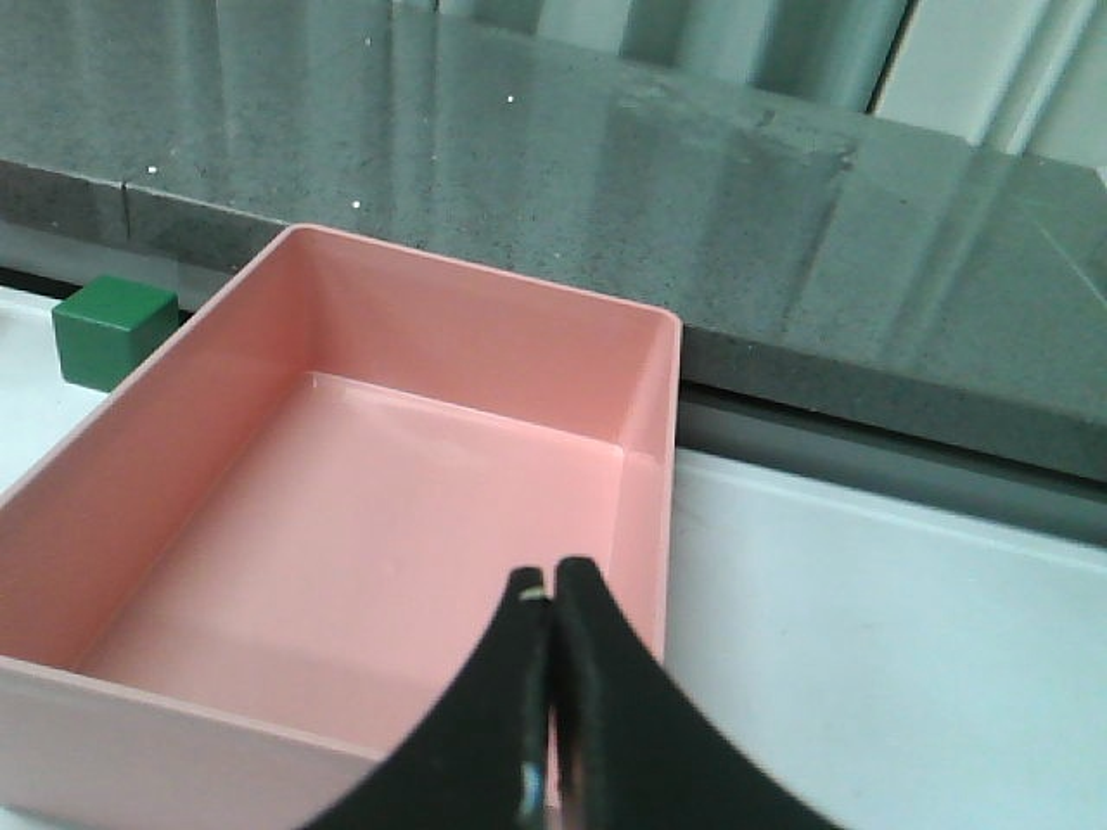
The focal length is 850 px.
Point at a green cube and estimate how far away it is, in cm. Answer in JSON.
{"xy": [109, 327], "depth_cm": 48.7}
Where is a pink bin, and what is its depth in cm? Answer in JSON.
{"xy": [255, 562], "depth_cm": 41.8}
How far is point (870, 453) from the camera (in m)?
0.560
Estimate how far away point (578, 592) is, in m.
0.102
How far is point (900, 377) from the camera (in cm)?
51.8
